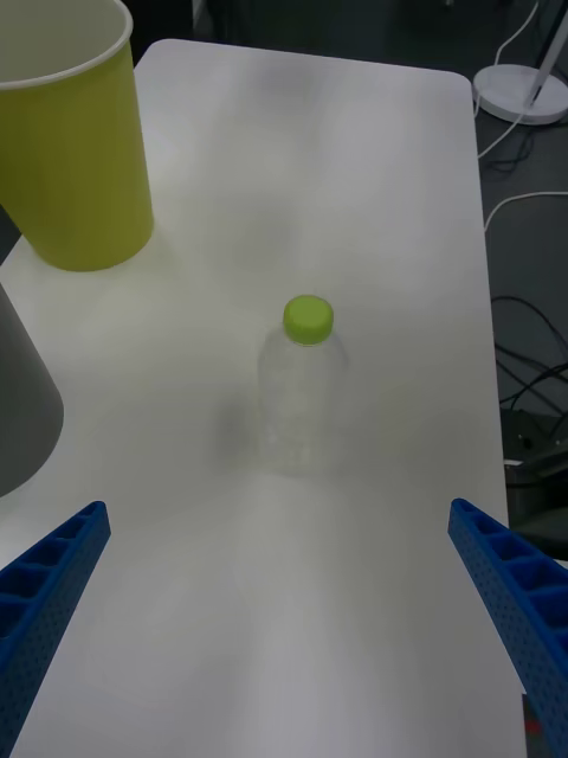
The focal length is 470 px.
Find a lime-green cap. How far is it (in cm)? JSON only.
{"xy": [302, 320], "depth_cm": 28.0}
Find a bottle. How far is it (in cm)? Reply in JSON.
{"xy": [301, 372], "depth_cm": 30.3}
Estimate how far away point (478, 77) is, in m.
2.206
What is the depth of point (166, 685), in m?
0.356
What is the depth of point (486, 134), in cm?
205.0
